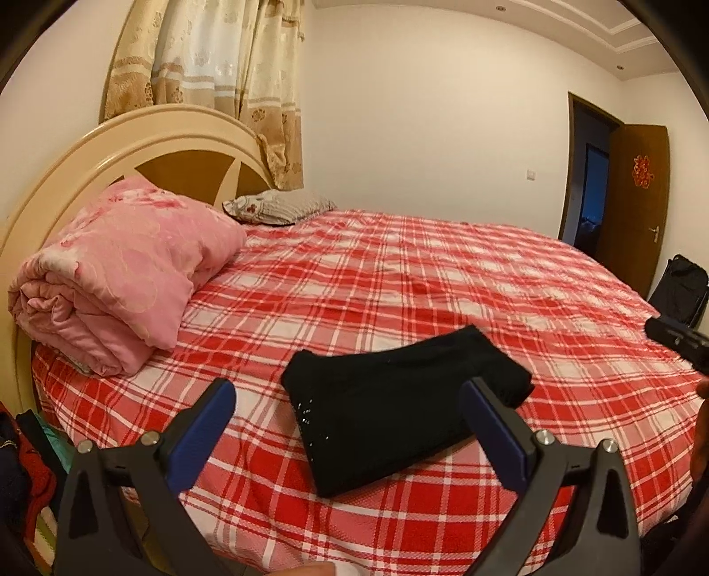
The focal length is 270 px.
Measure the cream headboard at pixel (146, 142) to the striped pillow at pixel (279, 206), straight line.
The real-world distance between the cream headboard at pixel (146, 142) and the striped pillow at pixel (279, 206) is approximately 64.6 cm.
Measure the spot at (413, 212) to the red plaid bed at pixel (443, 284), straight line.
The real-world distance between the spot at (413, 212) and the red plaid bed at pixel (443, 284) is approximately 178.7 cm.
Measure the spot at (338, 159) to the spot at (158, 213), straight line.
The real-world distance between the spot at (338, 159) and the spot at (158, 213) is approximately 199.4 cm.
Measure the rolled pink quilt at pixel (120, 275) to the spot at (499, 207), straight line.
The real-world distance between the rolled pink quilt at pixel (120, 275) and the spot at (499, 207) is approximately 258.5 cm.
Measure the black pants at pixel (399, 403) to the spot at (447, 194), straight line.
The real-world distance between the black pants at pixel (399, 403) and the spot at (447, 194) is approximately 223.4 cm.
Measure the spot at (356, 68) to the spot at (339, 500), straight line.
The real-world distance between the spot at (356, 68) and the spot at (339, 500) is approximately 266.0 cm.
